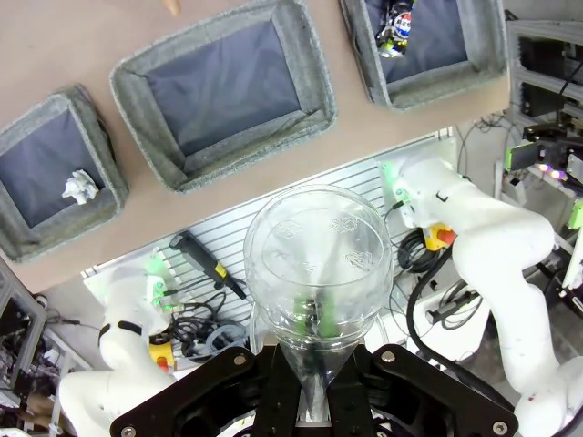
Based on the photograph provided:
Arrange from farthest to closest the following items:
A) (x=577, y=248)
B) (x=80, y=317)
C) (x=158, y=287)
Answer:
1. (x=80, y=317)
2. (x=577, y=248)
3. (x=158, y=287)

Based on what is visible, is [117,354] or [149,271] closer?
[117,354]

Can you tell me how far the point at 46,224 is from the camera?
1.657ft

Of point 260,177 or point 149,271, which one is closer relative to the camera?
point 260,177

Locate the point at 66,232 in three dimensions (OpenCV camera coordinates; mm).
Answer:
(-412, 14, 492)

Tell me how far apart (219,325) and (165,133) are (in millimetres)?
632

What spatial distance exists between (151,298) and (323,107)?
0.585 metres

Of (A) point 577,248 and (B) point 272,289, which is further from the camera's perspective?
(A) point 577,248

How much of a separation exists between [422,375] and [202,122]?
0.498m

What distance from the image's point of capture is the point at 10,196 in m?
0.454

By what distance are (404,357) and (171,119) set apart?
49.5 cm

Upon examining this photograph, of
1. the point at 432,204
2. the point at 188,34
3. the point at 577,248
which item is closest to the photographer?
the point at 188,34

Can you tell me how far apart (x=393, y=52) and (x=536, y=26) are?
1451 mm

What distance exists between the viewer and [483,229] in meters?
0.547

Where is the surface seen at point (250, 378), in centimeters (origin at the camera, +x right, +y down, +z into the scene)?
(-1.5, 4.9, 9.7)

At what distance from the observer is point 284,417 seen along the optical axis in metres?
0.078

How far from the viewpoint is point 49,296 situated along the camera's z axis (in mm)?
1532

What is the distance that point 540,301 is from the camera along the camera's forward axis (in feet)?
1.573

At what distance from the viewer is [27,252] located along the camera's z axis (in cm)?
48.2

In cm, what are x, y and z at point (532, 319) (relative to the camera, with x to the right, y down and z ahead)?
(42.6, 17.0, 47.1)

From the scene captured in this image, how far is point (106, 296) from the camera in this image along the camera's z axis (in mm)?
772

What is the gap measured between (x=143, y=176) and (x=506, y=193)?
219.8 centimetres

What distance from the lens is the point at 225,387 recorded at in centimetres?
9.3
